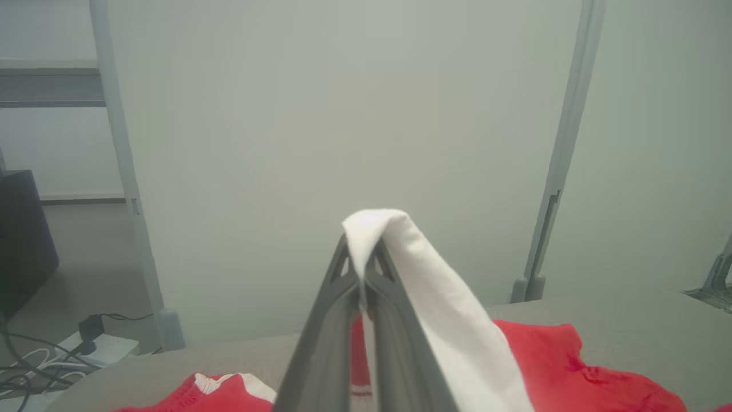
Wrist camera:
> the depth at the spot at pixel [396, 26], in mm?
540 mm.
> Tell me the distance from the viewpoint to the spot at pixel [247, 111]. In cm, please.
53.6 cm.
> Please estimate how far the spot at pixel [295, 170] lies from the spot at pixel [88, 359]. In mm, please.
835 mm.
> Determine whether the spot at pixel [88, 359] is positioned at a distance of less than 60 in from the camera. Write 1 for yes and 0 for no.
1
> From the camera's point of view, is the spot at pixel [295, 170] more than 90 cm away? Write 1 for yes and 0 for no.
0
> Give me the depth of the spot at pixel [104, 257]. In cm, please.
139.1 cm.
